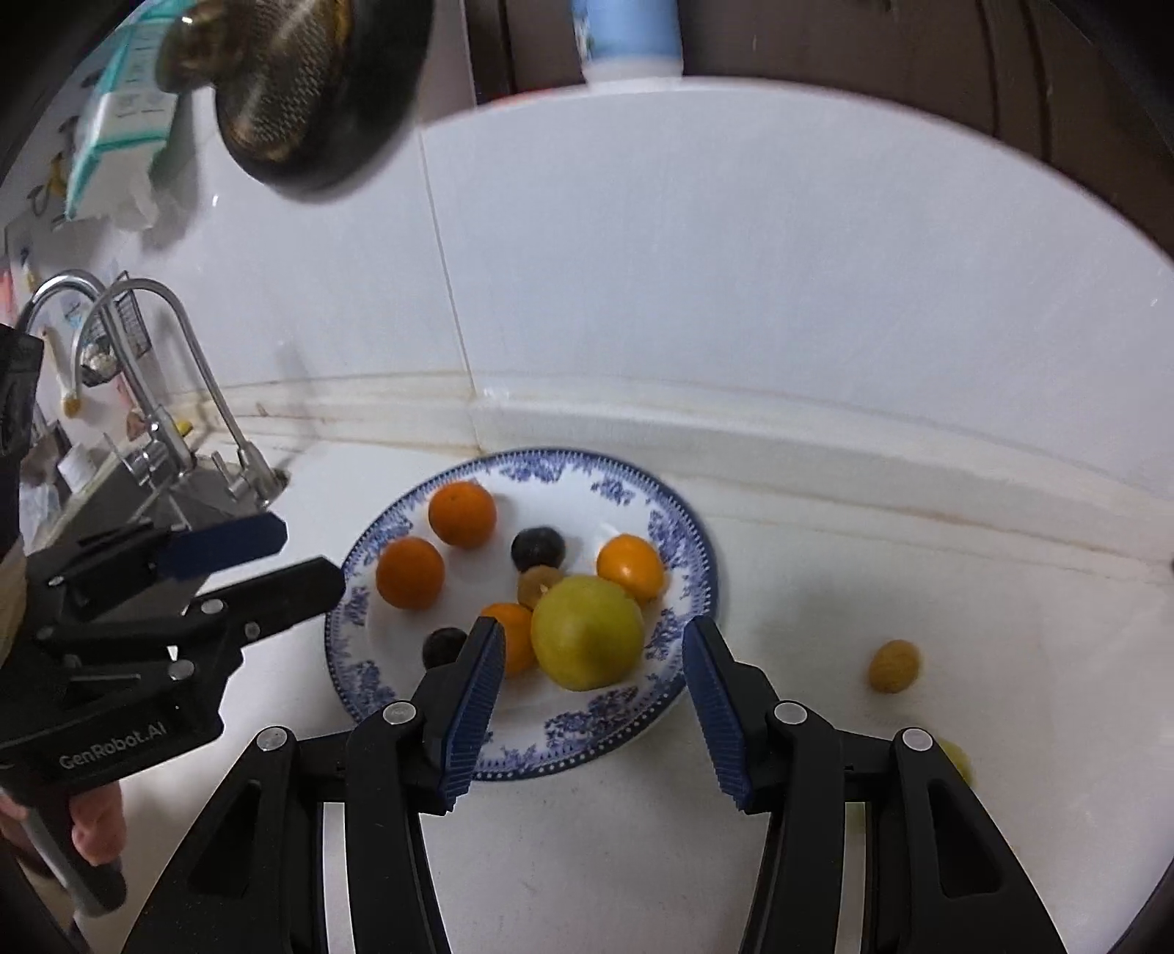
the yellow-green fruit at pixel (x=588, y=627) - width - 4cm
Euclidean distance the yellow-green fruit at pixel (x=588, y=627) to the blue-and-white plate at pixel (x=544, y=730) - 5cm
